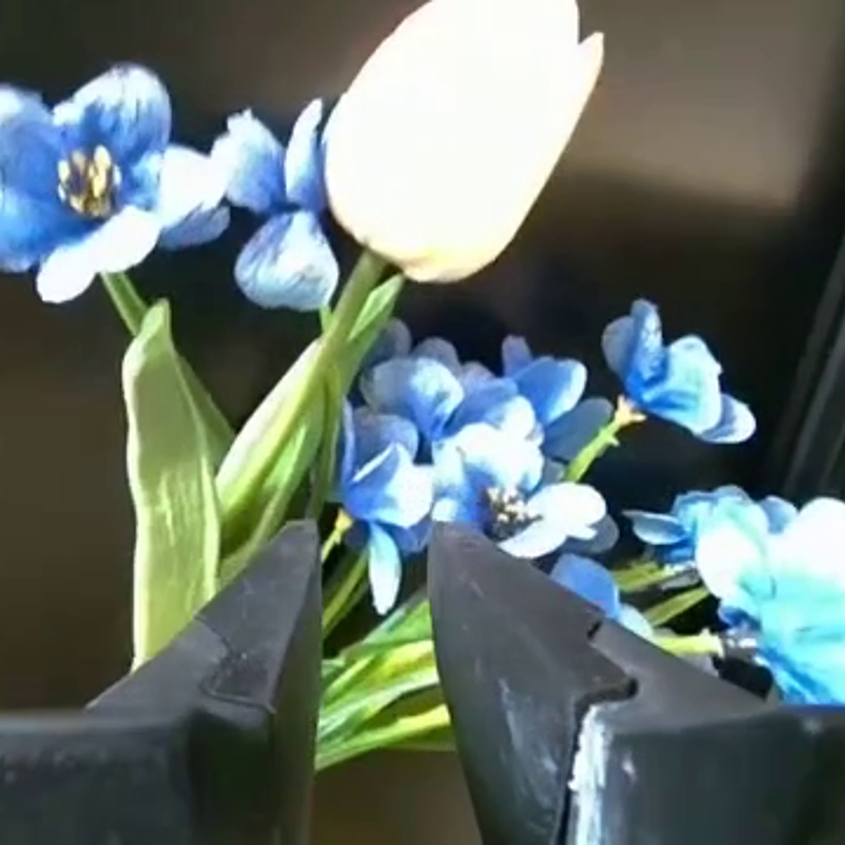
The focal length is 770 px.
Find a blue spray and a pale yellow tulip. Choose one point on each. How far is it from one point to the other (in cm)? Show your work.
Blue spray: at (496, 458), depth ≈ 13.9 cm
Pale yellow tulip: at (458, 130), depth ≈ 12.1 cm
Difference across the image ≈ 5.4 cm
Depth difference = 13.9 - 12.1 = 1.8 cm
Distance = √(difference across the image² + depth difference²) = √(5.4² + 1.8²) = 5.7 cm
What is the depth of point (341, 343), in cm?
13.9
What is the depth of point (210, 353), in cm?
14.7
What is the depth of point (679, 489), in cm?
18.9
